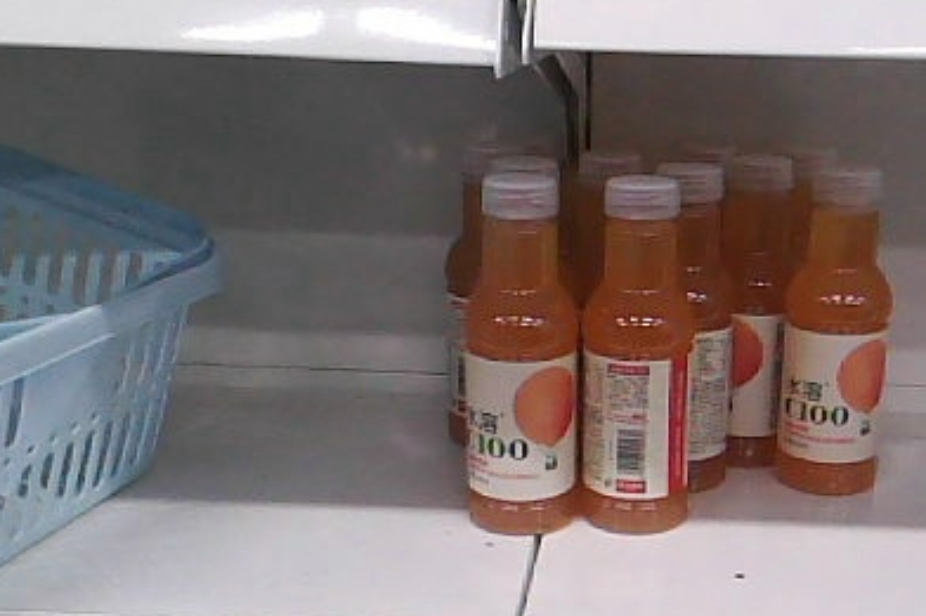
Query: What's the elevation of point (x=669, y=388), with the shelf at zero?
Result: About 8.7cm
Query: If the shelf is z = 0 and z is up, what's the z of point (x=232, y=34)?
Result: About 27.1cm
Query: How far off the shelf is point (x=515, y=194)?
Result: About 18.8cm
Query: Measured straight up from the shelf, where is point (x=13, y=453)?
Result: About 7.3cm
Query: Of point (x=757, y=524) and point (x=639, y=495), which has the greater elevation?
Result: Point (x=639, y=495)
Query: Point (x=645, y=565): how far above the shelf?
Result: About 0.0cm
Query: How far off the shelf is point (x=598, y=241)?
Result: About 15.8cm
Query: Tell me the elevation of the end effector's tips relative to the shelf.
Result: About 22.9cm
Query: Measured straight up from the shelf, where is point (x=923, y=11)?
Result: About 28.7cm
